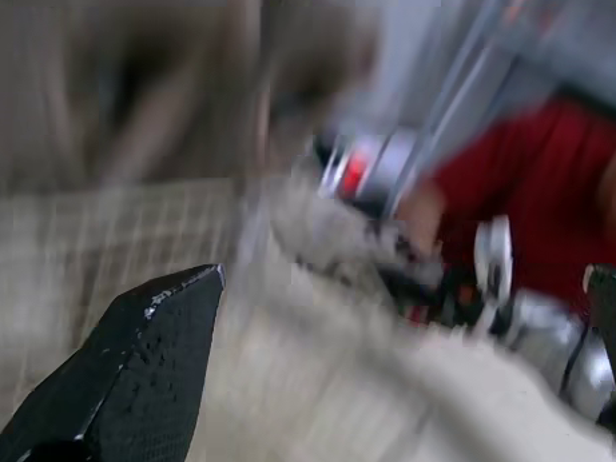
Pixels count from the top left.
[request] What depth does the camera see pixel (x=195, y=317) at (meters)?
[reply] 0.089 meters
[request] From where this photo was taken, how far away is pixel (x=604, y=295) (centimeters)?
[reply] 9.4 centimeters
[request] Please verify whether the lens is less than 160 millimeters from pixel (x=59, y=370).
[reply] yes
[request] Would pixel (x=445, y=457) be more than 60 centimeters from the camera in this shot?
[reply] no
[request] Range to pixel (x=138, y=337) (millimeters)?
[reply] 70 millimeters
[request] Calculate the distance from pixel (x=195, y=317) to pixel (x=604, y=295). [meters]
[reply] 0.075 meters
